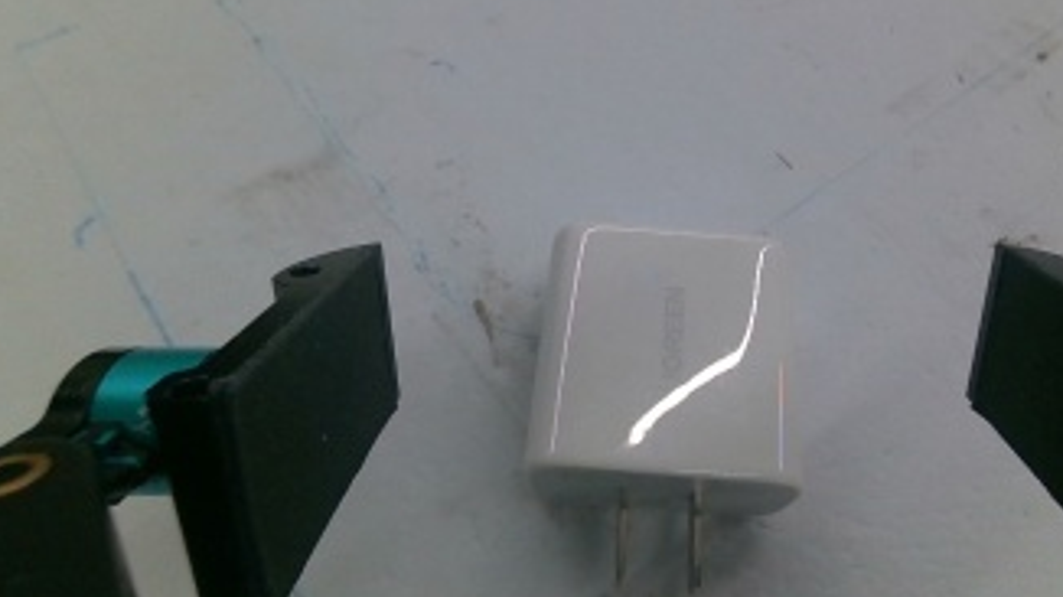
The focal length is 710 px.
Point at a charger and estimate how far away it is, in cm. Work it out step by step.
Location: (660, 428)
Edge pixels: (534, 398), (788, 418)
Apparent size = √((788 − 534)² + (418 − 398)²) = 255 px
Physical size ≈ 4.4 cm
Distance = focal length × physical size / apparent size = 710 × 4.4 / 255 = 12.3 cm
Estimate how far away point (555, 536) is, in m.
0.136
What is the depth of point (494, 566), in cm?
13.3
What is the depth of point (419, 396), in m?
0.148
